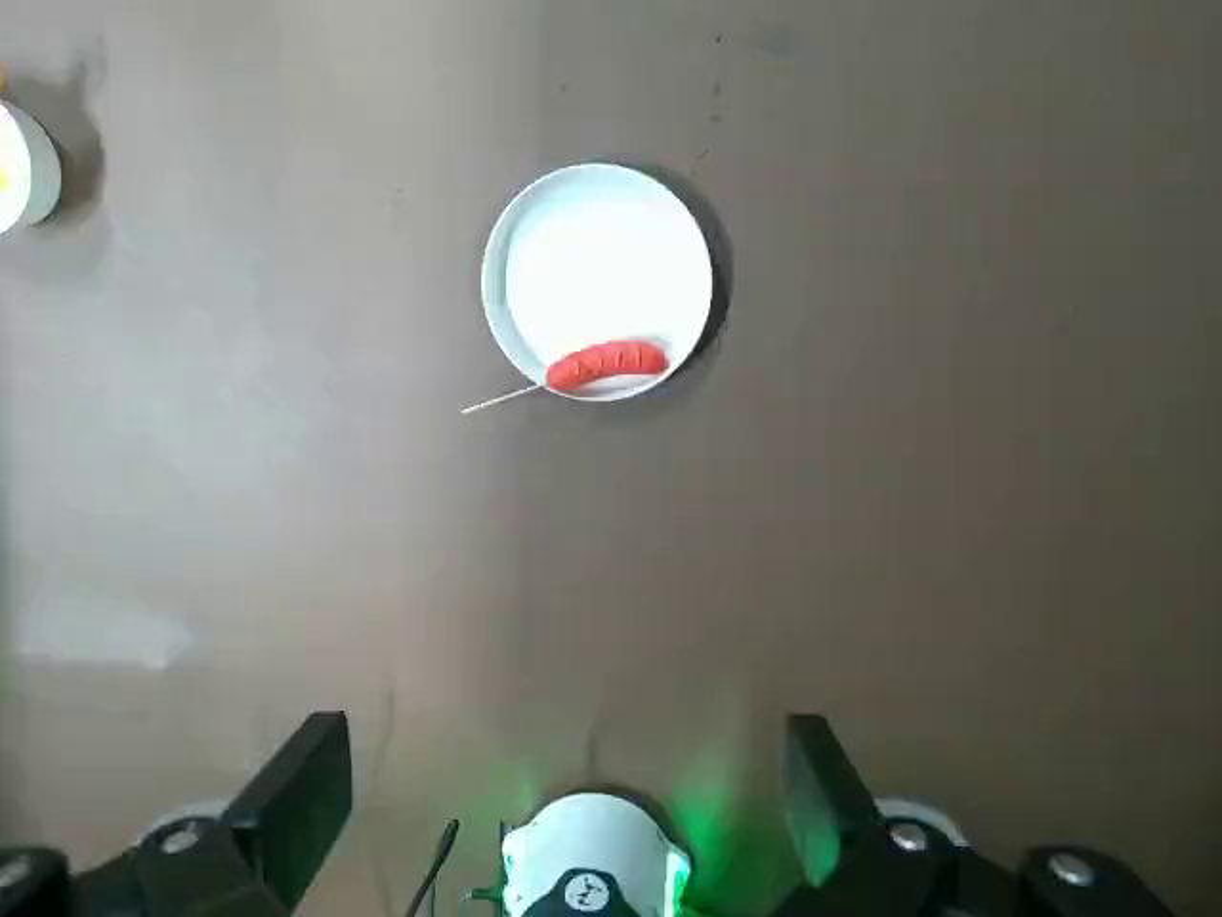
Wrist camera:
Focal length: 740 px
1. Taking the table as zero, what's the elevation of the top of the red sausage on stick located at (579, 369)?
Its top is 1.0 in up.
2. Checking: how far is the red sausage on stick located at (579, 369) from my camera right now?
The camera is 23.6 in from the red sausage on stick located at (579, 369).
